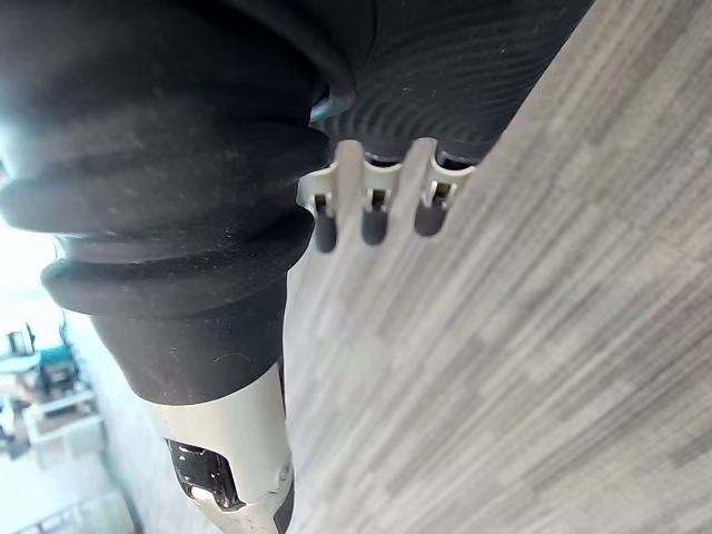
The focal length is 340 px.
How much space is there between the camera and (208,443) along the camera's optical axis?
2.72 inches

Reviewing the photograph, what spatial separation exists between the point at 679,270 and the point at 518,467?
424mm

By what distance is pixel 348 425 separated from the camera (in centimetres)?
93.1

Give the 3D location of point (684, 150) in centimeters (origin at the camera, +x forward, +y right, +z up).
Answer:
(40.3, 41.9, 16.2)

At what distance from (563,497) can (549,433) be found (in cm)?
11.4

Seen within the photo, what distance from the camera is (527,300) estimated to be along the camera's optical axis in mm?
559

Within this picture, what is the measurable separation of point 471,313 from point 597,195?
0.272 meters

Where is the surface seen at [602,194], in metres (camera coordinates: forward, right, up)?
(0.468, 0.361, 0.123)

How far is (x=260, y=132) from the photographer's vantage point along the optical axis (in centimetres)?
5.1

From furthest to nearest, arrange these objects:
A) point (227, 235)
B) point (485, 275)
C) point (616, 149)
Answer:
point (485, 275)
point (616, 149)
point (227, 235)

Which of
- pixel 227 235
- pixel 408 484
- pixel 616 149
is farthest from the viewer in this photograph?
pixel 408 484

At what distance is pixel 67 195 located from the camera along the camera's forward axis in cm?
4.5

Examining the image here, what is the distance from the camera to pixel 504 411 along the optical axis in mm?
622

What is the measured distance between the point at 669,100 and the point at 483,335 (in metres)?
0.420

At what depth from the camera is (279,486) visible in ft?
0.275

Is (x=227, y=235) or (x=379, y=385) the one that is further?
(x=379, y=385)

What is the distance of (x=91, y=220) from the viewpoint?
0.046 meters

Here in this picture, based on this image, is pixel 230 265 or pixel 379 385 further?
pixel 379 385

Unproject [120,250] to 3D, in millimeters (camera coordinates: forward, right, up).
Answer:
(51, -34, 5)

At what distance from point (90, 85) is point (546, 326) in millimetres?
629

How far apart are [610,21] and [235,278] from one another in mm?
623

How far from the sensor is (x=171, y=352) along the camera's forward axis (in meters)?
0.060

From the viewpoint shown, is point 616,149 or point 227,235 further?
point 616,149
